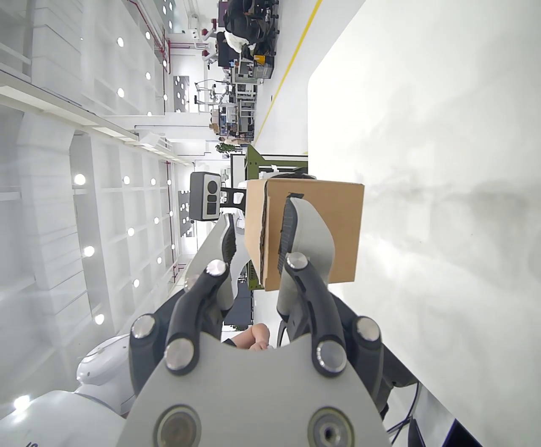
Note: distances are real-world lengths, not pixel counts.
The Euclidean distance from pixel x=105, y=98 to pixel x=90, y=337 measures 4.80 metres.
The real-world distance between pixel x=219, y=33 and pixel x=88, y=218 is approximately 4.18 metres.
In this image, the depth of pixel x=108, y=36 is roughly 3.88 metres.
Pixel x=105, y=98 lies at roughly 4.03 metres from the camera.
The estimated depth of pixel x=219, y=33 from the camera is 2.87 metres.
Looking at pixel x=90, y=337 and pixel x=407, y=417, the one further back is pixel x=90, y=337.
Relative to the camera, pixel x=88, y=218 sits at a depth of 3.95 metres.
